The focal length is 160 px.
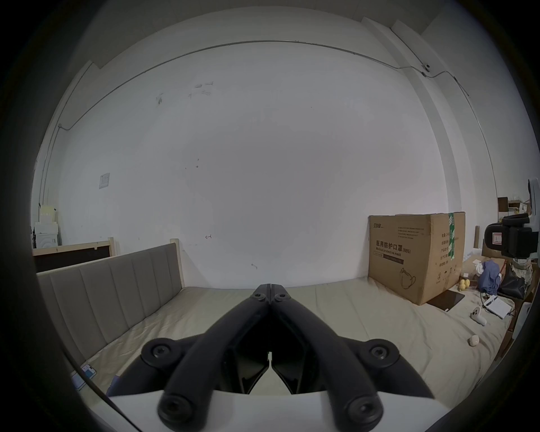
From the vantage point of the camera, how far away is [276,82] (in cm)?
114.2

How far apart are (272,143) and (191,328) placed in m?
1.277

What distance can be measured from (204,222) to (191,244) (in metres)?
0.204

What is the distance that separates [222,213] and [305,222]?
23.68 inches

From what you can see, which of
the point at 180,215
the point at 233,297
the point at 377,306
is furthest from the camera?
the point at 180,215

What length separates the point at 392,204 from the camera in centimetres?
113.2

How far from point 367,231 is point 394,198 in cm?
42.8

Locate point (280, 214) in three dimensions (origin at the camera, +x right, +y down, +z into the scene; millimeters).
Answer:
(74, -14, 1127)

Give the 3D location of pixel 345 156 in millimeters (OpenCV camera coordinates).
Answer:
(603, -480, 1134)

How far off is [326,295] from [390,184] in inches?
42.65

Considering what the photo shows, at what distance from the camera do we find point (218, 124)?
113.3cm

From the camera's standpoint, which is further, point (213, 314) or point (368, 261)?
point (368, 261)

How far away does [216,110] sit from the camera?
113.5 centimetres

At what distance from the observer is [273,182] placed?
44.49 inches

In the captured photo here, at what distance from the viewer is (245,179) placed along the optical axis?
3.703 ft

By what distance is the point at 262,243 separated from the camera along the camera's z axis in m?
1.122

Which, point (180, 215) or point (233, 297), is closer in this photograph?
point (233, 297)

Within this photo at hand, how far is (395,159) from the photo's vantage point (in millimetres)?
1130

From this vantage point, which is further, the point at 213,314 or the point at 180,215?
the point at 180,215

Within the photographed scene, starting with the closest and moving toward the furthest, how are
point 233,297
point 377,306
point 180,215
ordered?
1. point 377,306
2. point 233,297
3. point 180,215

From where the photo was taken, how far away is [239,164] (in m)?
1.130

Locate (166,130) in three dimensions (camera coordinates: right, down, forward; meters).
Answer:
(-0.958, -0.792, 1.129)

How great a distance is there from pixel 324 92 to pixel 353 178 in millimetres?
875
